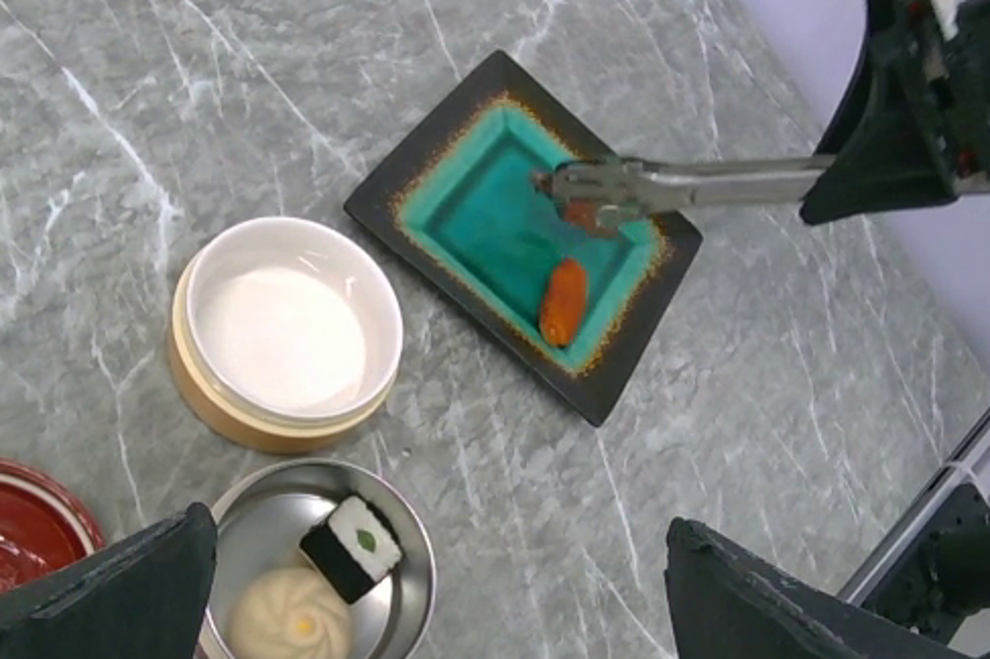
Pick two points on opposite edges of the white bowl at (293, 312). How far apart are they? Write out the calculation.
Physical size ≈ 10.6 cm
Edges: (188, 322), (401, 322)
Size in pixels = 401 - 188 = 213 px
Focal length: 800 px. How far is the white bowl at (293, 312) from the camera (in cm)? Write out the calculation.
Distance = focal length * physical size / size in pixels = 800 * 10.6 / 213 = 39.8 cm
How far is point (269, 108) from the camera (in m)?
0.489
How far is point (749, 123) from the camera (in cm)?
71.9
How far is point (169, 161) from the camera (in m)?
0.448
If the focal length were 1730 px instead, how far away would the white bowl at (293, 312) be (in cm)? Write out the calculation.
Distance = focal length * physical size / size in pixels = 1730 * 10.6 / 213 = 86.1 cm
